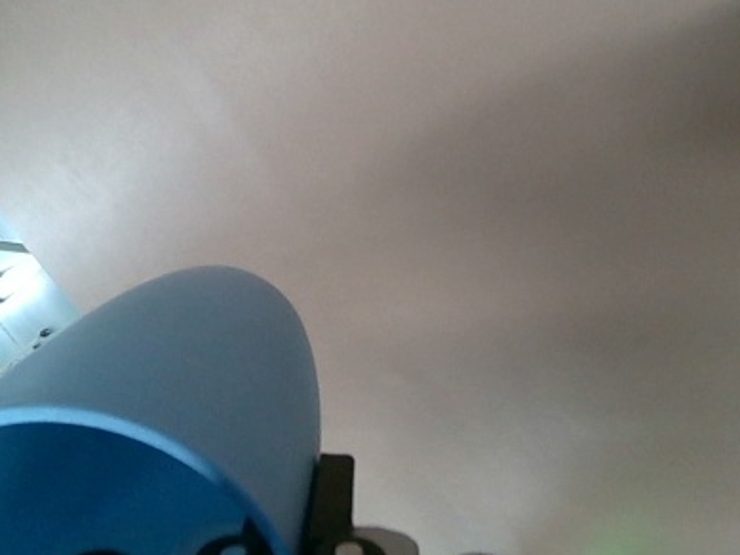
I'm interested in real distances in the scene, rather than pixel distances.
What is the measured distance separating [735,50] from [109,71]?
0.57 meters

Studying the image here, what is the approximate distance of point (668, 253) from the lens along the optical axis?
0.42 metres

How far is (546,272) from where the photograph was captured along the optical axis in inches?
19.53

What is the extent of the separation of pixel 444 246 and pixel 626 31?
22.8 cm

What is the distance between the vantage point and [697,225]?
400mm

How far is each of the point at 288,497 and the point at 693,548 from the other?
0.56 m

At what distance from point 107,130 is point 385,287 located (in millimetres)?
372

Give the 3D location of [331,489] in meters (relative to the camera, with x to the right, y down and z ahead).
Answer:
(-0.007, 0.041, 0.144)

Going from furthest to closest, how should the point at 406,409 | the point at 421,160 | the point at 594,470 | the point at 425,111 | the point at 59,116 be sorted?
the point at 59,116, the point at 406,409, the point at 594,470, the point at 421,160, the point at 425,111

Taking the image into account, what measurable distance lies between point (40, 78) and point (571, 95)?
2.119 ft

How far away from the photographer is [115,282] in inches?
42.36

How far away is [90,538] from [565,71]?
0.33 meters

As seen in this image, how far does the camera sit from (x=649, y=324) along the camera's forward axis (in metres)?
0.47

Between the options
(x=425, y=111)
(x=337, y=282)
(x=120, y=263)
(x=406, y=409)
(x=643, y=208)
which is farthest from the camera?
(x=120, y=263)

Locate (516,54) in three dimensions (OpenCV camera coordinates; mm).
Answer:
(81, -124, 402)

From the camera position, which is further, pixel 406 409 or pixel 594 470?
pixel 406 409

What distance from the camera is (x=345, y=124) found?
1.740 feet

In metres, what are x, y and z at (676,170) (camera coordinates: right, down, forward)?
(0.162, -0.057, 0.387)

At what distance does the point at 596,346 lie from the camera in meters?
0.51

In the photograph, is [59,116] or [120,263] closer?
[59,116]

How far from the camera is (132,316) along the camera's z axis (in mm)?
143

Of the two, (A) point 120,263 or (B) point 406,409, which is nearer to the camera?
(B) point 406,409

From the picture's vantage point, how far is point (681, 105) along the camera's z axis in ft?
1.18
